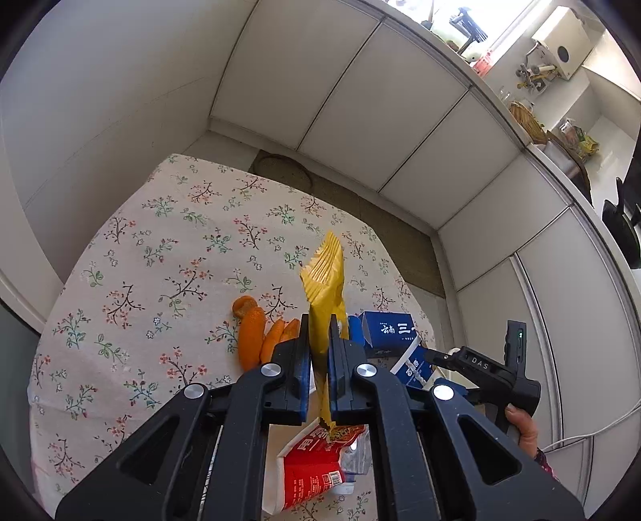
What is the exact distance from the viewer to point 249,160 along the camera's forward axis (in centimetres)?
88.1

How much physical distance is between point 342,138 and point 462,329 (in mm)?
896

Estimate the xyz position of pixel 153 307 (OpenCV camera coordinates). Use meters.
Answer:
(-0.192, 0.052, 0.234)

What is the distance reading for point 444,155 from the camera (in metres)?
0.853

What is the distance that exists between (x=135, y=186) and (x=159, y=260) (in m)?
0.420

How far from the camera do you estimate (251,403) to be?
2.41 inches

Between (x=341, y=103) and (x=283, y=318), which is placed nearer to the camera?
(x=283, y=318)

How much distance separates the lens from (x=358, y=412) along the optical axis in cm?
6.6

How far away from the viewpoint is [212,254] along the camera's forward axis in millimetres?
306

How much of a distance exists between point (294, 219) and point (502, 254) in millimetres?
830

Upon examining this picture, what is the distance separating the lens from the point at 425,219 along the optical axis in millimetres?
1130

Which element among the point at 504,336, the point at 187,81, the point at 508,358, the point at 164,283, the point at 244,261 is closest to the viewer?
the point at 508,358

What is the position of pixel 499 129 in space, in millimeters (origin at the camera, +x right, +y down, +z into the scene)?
(735, -542, 702)

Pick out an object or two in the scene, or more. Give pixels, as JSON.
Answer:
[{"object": "flat yellow foil snack wrapper", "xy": [325, 297]}]

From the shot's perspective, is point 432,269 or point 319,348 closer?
point 319,348

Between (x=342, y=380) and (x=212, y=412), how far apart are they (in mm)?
45

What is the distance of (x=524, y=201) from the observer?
0.713 meters

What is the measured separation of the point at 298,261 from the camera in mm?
370
